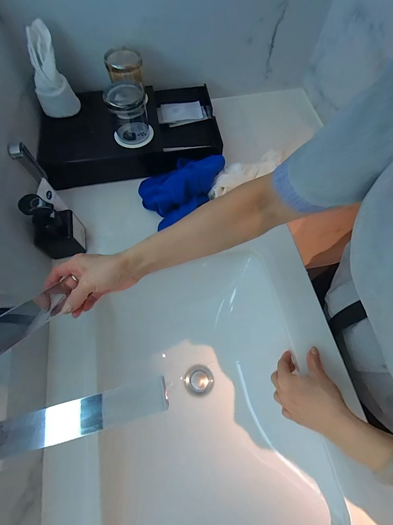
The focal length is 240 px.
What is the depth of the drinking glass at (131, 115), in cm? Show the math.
Endpoints: (120, 82), (134, 149)
Physical size: about 13.9 cm
Size in the image = sqrt((134 - 120)^2 + (149 - 82)^2) = 68 px
Distance = focal length * physical size / size in the image = 240 * 13.9 / 68 = 49.1 cm
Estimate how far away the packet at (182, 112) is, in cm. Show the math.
Endpoints: (157, 114), (202, 110)
Physical size: about 11.8 cm
Size in the image = sqrt((202 - 157)^2 + (114 - 110)^2) = 45 px
Distance = focal length * physical size / size in the image = 240 * 11.8 / 45 = 62.9 cm
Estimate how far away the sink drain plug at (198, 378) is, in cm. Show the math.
Endpoints: (198, 364), (198, 396)
Physical size: about 7.1 cm
Size in the image = 396 - 364 = 32 px
Distance = focal length * physical size / size in the image = 240 * 7.1 / 32 = 53.2 cm
